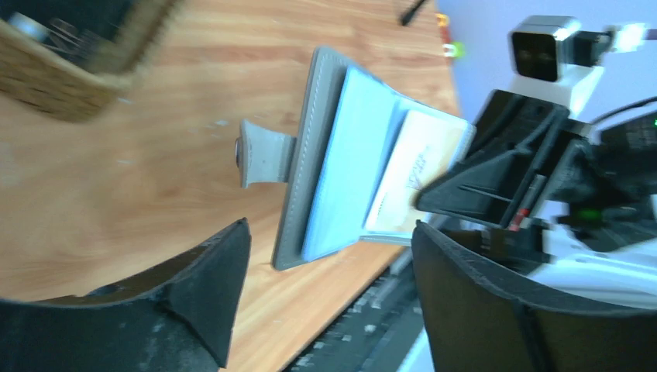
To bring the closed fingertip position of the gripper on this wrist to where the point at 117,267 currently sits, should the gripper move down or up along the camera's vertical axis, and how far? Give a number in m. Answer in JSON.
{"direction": "down", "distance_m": 0.030}

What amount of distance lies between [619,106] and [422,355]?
0.569m

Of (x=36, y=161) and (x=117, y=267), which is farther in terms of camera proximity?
(x=117, y=267)

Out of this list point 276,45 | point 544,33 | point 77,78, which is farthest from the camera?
point 276,45

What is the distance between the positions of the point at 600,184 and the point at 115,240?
39.2cm

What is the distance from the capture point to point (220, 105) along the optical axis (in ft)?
0.882

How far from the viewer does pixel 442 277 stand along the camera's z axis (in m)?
0.108

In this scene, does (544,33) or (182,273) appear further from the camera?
(544,33)

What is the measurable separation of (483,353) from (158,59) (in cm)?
25.8

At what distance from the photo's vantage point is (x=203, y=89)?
258 mm

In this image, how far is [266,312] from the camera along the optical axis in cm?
28.1

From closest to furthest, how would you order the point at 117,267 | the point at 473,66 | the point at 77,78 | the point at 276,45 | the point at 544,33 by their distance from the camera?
the point at 77,78 → the point at 117,267 → the point at 544,33 → the point at 276,45 → the point at 473,66

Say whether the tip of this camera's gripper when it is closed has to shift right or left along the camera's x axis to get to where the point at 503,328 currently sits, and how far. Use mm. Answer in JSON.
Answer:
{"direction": "right", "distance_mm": 37}

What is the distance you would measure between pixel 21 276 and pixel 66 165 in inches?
2.41

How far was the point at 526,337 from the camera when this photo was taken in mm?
63

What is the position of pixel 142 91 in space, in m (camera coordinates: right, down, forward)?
(-0.129, -0.066, 0.224)

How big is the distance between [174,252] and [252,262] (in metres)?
0.066

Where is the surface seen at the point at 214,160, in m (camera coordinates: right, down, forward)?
(-0.093, -0.022, 0.259)

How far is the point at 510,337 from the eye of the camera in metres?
0.068

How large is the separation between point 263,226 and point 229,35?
165 mm

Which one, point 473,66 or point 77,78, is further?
point 473,66

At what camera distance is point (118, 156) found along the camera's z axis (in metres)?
0.208

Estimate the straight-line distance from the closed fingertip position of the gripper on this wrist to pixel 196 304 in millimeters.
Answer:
71

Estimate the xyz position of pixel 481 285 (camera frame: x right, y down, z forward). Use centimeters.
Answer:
(3.6, 2.4, 8.2)

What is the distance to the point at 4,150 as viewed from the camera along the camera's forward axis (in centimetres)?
16.9

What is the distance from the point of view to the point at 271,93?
0.312m

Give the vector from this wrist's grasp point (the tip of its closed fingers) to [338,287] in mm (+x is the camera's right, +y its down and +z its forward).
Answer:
(6, 86, 205)
